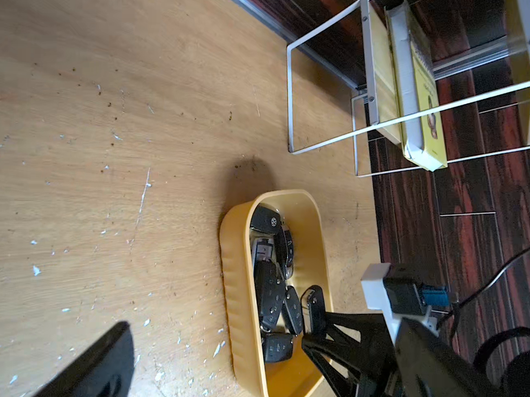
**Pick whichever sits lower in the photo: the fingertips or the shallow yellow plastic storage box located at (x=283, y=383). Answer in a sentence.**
The shallow yellow plastic storage box located at (x=283, y=383) is lower in the photo.

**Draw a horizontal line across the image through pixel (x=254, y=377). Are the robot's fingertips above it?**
Yes.

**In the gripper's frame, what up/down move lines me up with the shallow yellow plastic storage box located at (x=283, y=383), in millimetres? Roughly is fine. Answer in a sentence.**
Shift 303 mm down.

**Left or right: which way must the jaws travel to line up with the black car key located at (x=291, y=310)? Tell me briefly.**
Right.

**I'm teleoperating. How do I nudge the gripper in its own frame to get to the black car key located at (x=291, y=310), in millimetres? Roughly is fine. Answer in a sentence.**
Go 45 mm right, 267 mm down and 224 mm forward.

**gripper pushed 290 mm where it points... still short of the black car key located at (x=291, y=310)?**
No

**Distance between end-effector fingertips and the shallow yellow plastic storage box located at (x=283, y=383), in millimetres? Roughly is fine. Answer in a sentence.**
Distance is 338 mm.

